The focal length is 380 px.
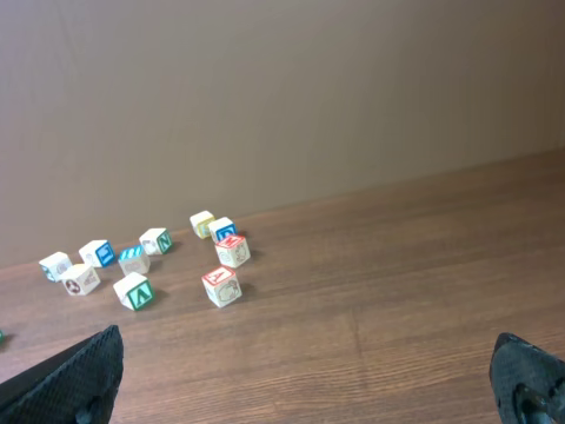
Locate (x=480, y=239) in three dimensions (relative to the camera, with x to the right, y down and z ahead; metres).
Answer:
(0.235, 0.033, 0.436)

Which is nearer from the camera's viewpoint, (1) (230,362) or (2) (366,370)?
(2) (366,370)

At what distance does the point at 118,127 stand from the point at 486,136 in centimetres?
58.1

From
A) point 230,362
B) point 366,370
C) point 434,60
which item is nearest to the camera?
point 366,370

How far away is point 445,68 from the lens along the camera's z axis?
56.1 centimetres

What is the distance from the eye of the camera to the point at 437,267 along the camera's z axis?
40.9 centimetres

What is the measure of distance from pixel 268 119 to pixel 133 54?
205 mm

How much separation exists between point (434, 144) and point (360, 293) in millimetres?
335

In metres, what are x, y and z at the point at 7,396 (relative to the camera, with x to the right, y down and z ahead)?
(-0.045, 0.030, 0.065)

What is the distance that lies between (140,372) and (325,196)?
0.387 metres

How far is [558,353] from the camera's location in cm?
28.1

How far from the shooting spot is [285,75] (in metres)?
0.557

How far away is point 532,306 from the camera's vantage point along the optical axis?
32.8 centimetres

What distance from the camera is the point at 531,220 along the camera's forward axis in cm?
44.7

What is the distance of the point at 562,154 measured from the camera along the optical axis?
596 mm

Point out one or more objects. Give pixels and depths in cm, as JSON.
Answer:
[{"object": "plain tan wall", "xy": [287, 94], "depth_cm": 56.9}]

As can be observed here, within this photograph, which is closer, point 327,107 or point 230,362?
point 230,362

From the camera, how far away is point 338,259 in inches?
18.39
